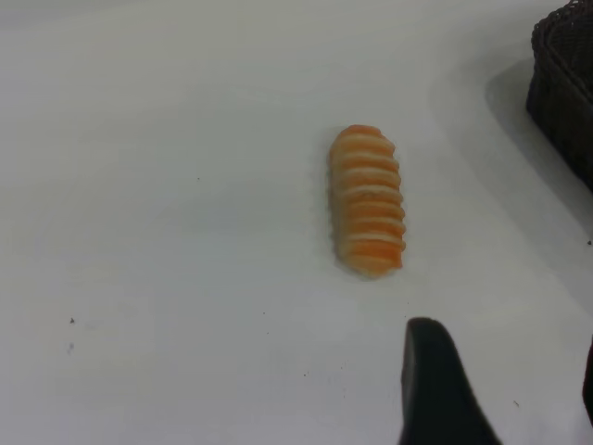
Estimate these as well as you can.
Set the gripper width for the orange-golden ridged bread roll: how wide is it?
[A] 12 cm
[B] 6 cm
B

